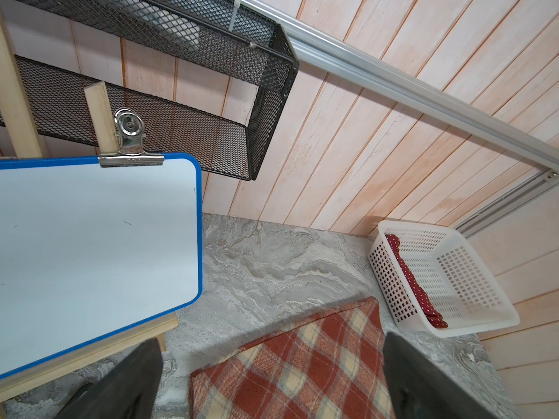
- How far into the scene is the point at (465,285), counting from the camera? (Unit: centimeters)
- Its depth is about 68.0 centimeters.
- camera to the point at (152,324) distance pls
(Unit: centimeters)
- Roughly 29.7 centimeters from the viewpoint.
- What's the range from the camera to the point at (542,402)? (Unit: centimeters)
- I'd say 55.1 centimeters.
